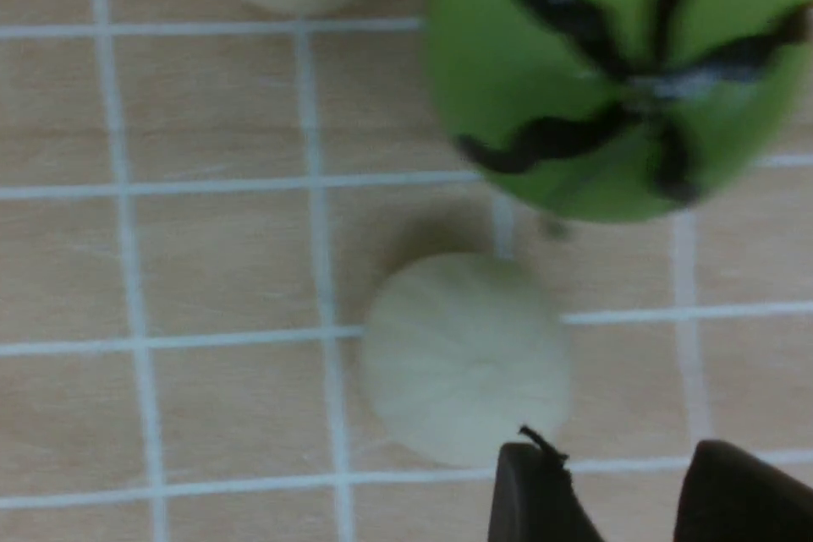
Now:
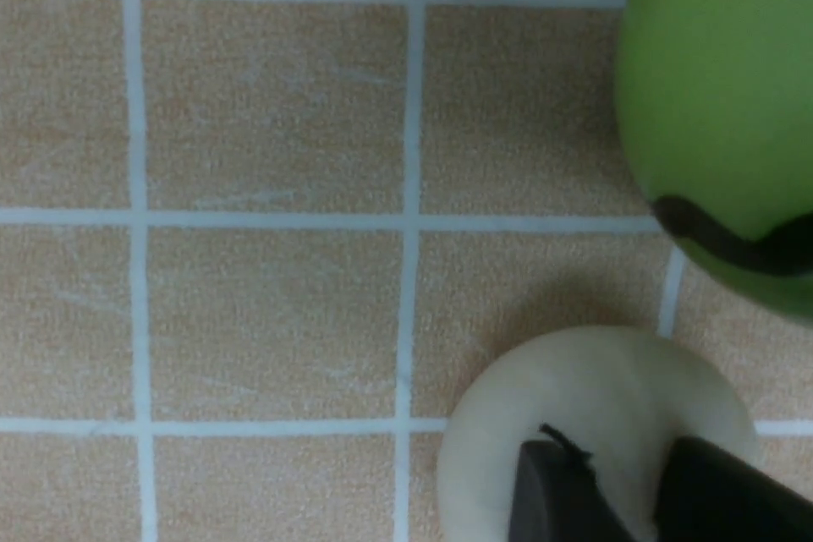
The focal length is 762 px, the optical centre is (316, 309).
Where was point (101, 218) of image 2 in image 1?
[95, 192]
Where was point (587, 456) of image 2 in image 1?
on the gripper
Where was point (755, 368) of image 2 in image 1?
[567, 268]
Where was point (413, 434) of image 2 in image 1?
[337, 338]
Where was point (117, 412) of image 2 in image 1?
[118, 332]
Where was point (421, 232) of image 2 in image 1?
[323, 188]
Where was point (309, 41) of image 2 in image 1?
[234, 58]
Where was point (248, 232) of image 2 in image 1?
[201, 195]
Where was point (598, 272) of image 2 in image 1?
[451, 208]
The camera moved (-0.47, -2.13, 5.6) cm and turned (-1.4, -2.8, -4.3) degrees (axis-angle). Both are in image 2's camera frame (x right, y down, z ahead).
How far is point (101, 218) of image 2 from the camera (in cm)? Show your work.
In image 1: (95, 192)
Lens distortion: small
Corrected for the turn = (95, 192) rotated by (1.4, 2.8, 4.3) degrees = (144, 160)
Shift in y = 160 - 218 = -58 px
Pixels from centre = 160 - 309 = -149 px
Depth = (focal length * move down - pixels from centre * move ahead) / shift = (762 * (-2.13) - (-149) * 5.6) / (-58) = (-1623.06 - (-834.4)) / (-58) = -788.66 / (-58) = 13.6 cm
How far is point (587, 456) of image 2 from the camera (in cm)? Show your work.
In image 1: it moves with the camera, so can't triangulate
Depth ~ 11.7 cm
